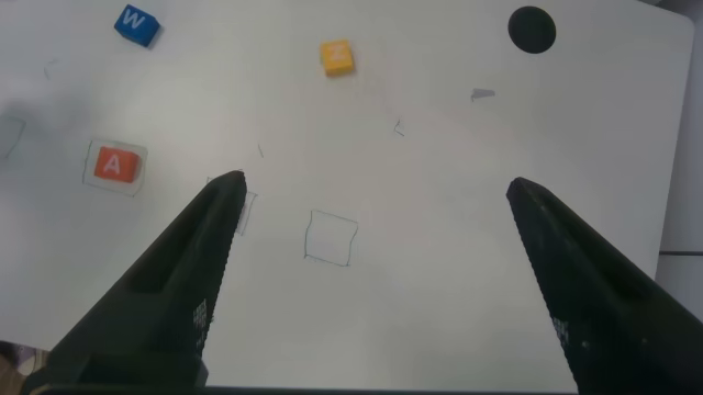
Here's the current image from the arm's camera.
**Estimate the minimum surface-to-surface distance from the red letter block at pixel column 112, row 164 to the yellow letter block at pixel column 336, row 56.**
8.1 inches

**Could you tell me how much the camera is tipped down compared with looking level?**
81°

